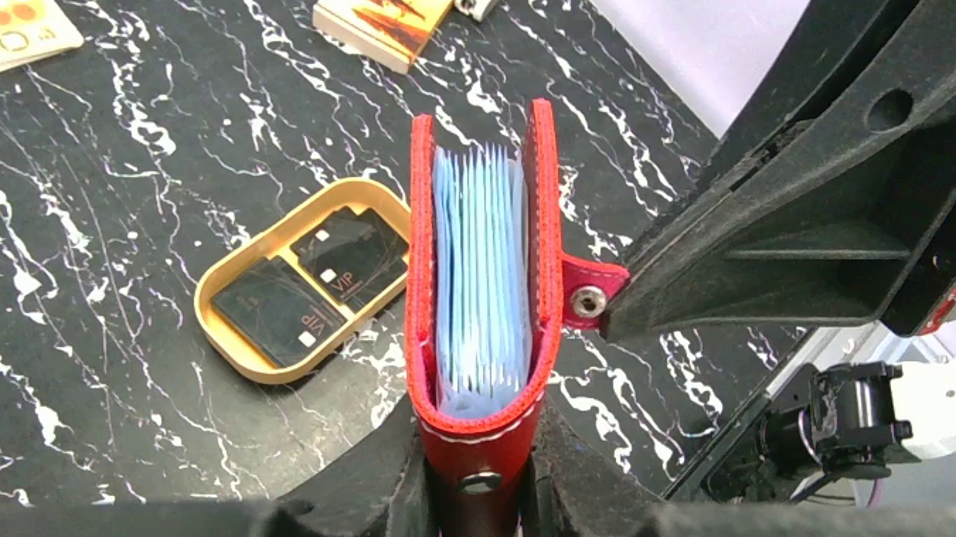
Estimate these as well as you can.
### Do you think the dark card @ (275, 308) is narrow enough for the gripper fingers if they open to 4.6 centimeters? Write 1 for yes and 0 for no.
0

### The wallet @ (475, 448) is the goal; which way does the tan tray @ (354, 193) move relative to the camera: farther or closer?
Closer

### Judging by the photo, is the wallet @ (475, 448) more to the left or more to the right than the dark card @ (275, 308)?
Right

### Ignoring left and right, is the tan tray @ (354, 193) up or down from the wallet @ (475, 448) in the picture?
Up

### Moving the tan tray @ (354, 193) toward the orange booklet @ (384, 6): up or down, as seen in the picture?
Up

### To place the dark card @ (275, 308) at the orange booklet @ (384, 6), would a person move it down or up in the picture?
Up

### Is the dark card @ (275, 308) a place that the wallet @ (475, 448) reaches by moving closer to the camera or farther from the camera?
Farther

